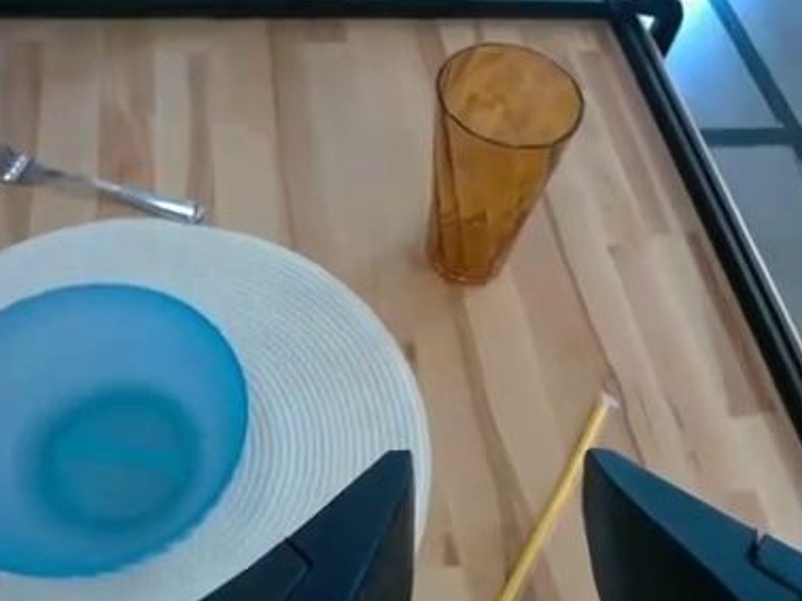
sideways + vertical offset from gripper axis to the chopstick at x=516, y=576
Right by 3.2 cm, down by 21.9 cm.
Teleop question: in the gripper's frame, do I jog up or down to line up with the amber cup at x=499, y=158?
Up.
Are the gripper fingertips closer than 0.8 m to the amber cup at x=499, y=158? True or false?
True.
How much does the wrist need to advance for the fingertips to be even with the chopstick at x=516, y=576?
26.6 cm.
